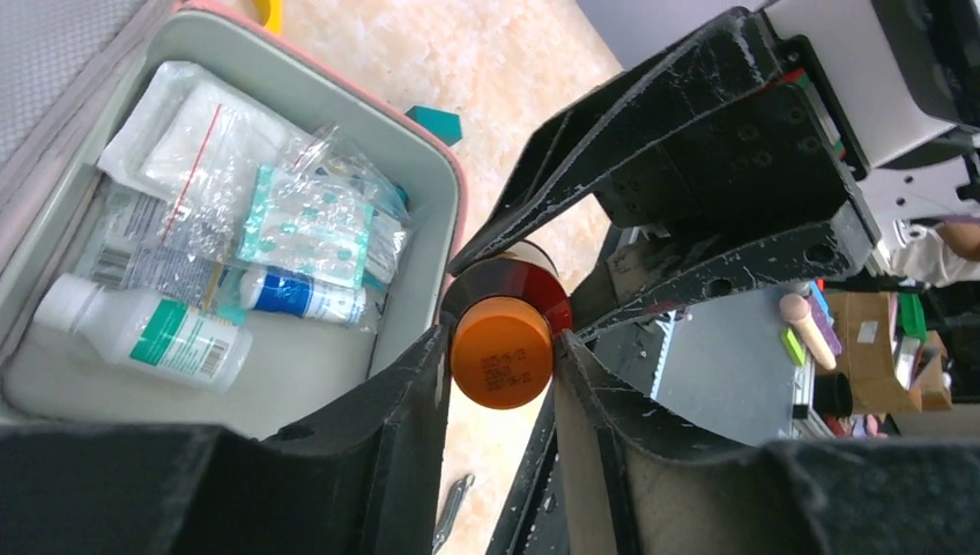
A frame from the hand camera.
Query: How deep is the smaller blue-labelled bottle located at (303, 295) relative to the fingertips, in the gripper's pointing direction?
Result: 5.1 in.
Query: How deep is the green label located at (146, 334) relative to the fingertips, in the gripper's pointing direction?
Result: 2.7 in.
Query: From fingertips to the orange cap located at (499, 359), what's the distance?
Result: 0.5 in.
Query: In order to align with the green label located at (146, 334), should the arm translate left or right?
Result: Left.
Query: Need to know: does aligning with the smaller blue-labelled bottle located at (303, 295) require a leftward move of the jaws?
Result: Yes.
